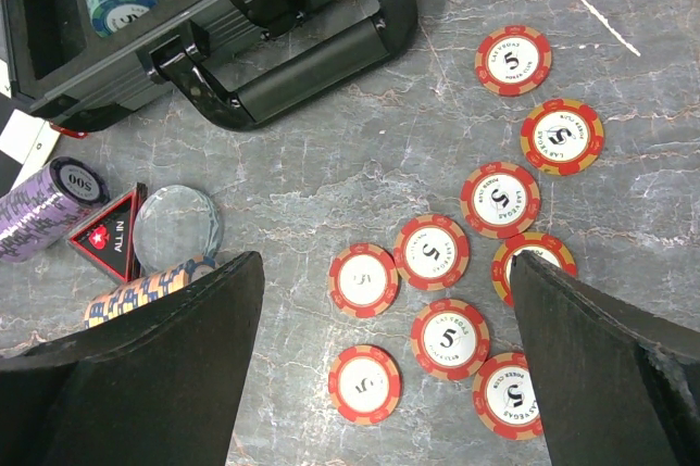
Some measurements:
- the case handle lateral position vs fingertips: left by 9 mm
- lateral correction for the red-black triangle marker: left by 188 mm
